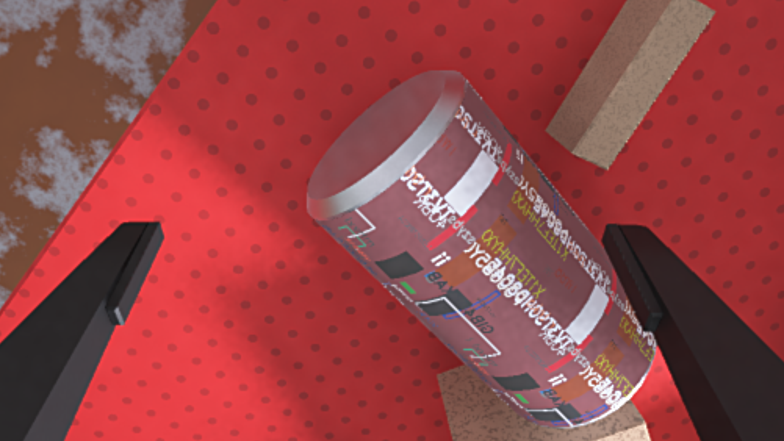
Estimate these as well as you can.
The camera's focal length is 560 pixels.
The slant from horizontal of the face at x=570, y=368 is 0 deg.
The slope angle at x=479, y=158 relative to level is 40 deg.
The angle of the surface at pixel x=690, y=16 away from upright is 90 deg.
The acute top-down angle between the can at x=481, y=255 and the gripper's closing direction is 49 deg.
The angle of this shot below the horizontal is 63 deg.
